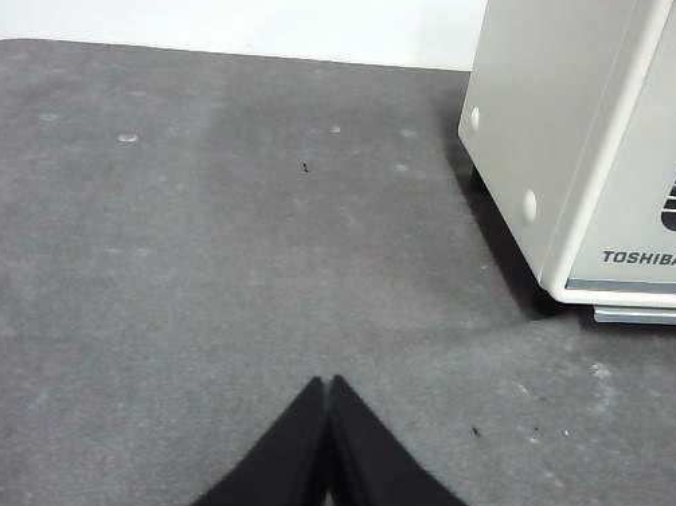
- In terms of distance to the camera, which is greater: the surface at <94, 141> or the surface at <657, 216>?
- The surface at <94, 141>
- Tell me how far into the scene the surface at <308, 57> sits, measured from the camera. Say it as you would aloud.
- Seventy-one centimetres
- is the surface at <26, 418> more distant from the lens than the surface at <512, 250>
(yes/no)
- No
- How much distance separates the camera from the surface at <102, 443>? Say it as you would aloud.
- Twenty-five centimetres
- How far into the scene is the surface at <530, 211>, counting from the camera? Say it as you would aloud.
- Thirty-three centimetres
